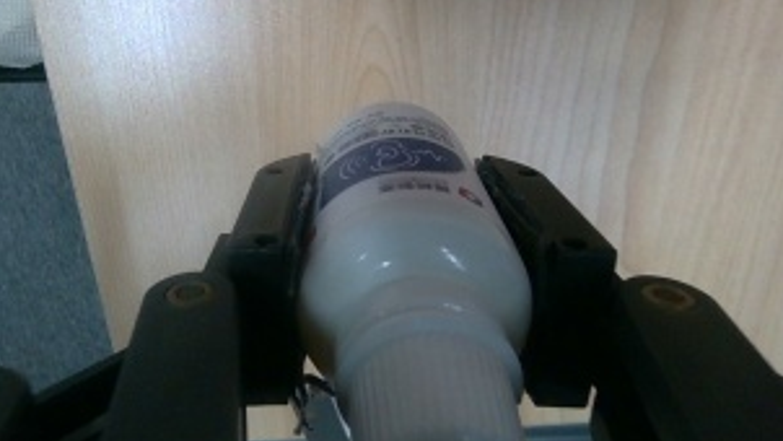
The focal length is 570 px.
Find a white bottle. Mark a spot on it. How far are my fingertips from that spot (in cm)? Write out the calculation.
Where the fingertips would meet: at (383, 211), depth ≈ 11.2 cm
White bottle: at (413, 302), depth ≈ 6.6 cm
Forward = object depth - fingertip depth = 6.6 - 11.2 = -4.6 cm
Right of the fingertips ≈ 0.0 cm
Down from the fingertips ≈ 0.8 cm
Distance = sqrt(forward^2 + right^2 + down^2) = sqrt((-4.6)^2 + 0.0^2 + 0.8^2) = 4.7 cm
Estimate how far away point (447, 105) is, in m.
0.228
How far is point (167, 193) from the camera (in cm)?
23.8
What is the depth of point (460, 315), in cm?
6.4
